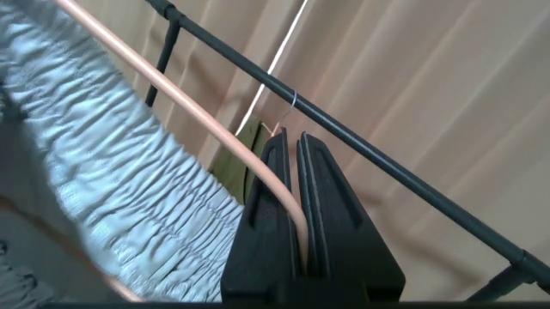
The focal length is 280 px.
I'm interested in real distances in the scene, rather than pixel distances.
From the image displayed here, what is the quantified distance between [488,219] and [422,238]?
0.409 ft

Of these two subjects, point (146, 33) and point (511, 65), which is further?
point (146, 33)

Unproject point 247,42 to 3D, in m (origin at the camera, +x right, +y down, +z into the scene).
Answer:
(-0.054, -0.245, 0.607)

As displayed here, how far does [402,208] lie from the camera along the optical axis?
57.5cm

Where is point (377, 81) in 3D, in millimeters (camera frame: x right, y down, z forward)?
(198, -137, 522)

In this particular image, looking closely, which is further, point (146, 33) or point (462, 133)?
point (146, 33)

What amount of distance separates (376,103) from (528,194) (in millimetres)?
305

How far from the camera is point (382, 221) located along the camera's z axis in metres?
0.605

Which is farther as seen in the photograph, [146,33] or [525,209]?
[146,33]

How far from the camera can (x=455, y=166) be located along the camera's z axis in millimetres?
512

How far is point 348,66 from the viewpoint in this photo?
0.538 meters

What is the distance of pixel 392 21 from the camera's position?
0.477 meters

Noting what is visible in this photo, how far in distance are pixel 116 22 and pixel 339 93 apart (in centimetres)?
59.1

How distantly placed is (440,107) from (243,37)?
419 mm

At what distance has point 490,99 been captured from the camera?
462 mm

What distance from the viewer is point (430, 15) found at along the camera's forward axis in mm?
448

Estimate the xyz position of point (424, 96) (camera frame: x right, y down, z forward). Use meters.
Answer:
(0.278, -0.106, 0.507)

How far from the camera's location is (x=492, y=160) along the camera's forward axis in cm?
48.4

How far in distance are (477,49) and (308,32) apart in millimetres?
291

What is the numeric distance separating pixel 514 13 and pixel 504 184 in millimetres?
283

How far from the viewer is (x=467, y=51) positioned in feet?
1.494
